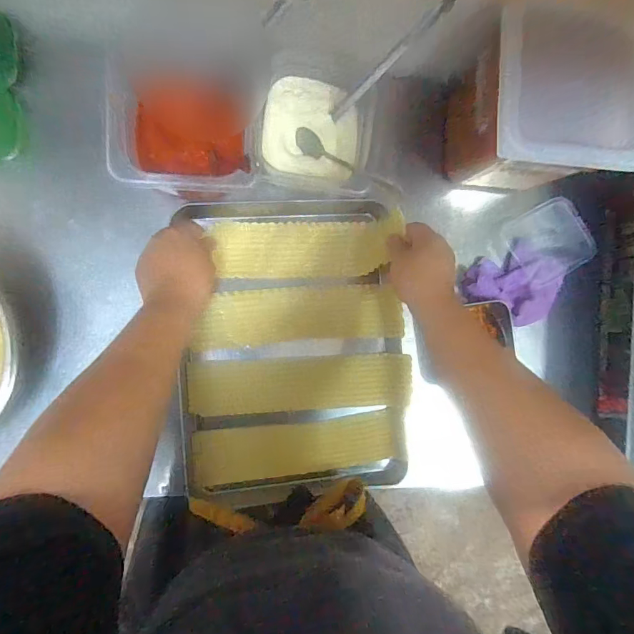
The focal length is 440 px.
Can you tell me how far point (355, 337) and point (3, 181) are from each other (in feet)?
1.66

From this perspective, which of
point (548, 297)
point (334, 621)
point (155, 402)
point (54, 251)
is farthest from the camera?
point (548, 297)

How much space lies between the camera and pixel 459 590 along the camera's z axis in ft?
4.70

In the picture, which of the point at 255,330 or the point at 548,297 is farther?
the point at 548,297

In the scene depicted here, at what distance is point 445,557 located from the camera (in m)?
1.47

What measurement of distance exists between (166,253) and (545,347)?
0.57m

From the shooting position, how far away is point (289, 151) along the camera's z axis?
574mm

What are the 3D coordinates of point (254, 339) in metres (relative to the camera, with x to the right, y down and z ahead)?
(-0.089, 0.030, 0.605)

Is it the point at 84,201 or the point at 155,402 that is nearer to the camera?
the point at 155,402

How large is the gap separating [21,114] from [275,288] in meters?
0.39

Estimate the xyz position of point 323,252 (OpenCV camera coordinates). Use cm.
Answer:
(0.8, -9.1, 61.5)

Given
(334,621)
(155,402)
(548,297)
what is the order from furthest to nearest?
(548,297) → (155,402) → (334,621)

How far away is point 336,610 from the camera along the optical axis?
0.29 meters

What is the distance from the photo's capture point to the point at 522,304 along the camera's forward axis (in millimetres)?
662

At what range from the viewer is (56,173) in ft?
1.84

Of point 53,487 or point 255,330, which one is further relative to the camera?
point 255,330

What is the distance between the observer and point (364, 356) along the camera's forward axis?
0.64 metres

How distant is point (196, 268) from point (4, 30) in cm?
37.8

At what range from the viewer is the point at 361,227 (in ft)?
2.02

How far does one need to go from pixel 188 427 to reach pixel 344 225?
1.139 ft

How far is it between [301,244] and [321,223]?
4.2cm

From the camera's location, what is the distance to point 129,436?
0.34 meters

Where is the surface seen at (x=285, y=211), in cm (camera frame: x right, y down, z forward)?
(-4.5, -14.7, 60.8)
